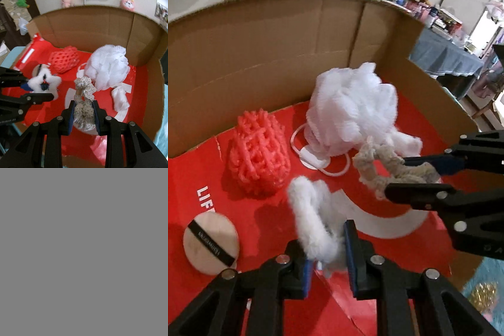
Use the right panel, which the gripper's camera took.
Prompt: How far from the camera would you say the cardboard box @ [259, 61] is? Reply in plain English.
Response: The picture puts the cardboard box @ [259, 61] at a depth of 136 millimeters.

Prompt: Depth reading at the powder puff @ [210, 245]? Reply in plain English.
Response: Measured from the camera, the powder puff @ [210, 245] is 110 millimeters away.

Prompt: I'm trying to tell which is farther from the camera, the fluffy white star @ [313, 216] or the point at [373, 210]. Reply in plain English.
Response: Of the fluffy white star @ [313, 216] and the point at [373, 210], the more distant from the viewpoint is the point at [373, 210].

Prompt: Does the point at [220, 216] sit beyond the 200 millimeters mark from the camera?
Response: Nope.

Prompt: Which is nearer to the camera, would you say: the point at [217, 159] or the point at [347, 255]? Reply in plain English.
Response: In this photo, of the point at [217, 159] and the point at [347, 255], the one closer to the camera is the point at [347, 255].

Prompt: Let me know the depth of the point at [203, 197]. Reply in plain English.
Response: The point at [203, 197] appears at a camera distance of 138 millimeters.

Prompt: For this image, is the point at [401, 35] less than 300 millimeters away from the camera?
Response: Yep.

